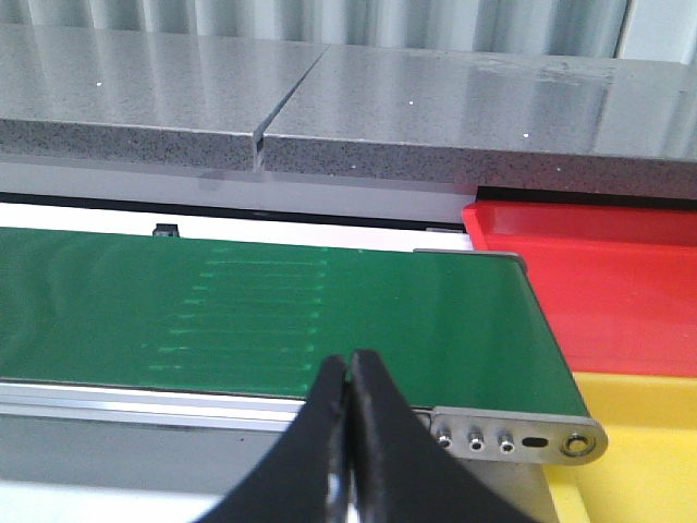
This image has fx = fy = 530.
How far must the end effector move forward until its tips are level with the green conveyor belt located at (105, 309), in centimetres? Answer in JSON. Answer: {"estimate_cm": 17.6}
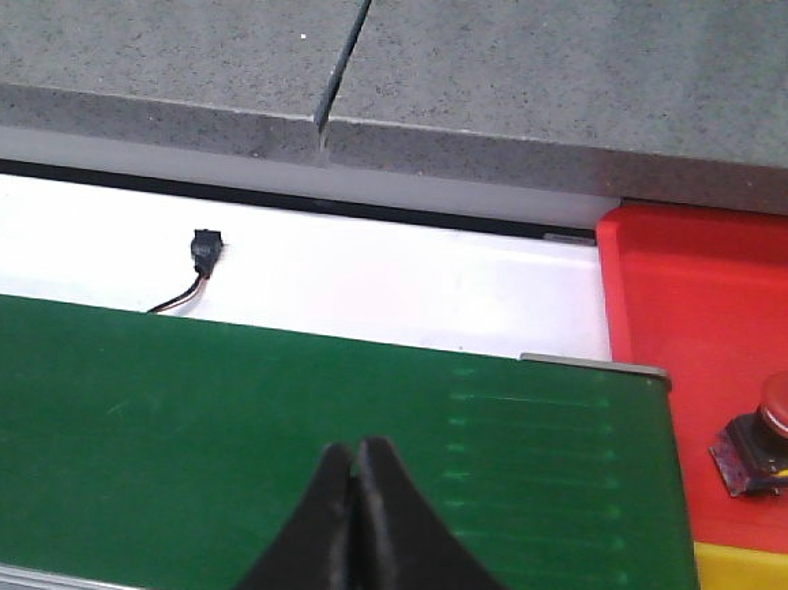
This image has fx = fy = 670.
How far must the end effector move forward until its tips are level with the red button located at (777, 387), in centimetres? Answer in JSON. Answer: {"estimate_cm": 21.3}
